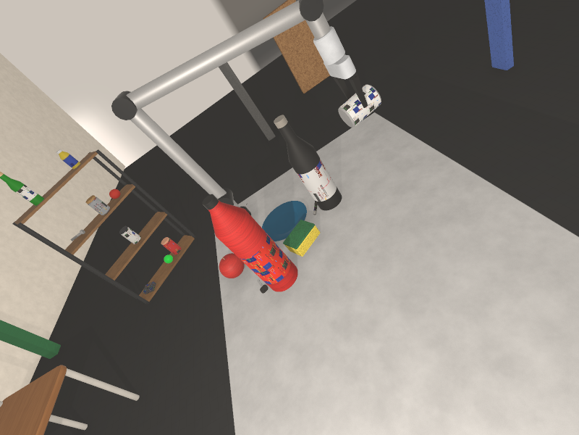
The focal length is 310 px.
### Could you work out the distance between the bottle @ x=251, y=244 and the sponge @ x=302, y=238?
7.3 inches.

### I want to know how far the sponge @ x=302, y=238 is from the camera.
32.8 inches.

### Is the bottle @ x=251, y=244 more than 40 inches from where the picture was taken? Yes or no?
No.

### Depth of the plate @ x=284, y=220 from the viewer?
38.8 inches.

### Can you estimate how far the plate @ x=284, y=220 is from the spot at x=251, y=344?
15.3 inches.

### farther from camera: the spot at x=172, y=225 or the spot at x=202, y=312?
The spot at x=172, y=225.

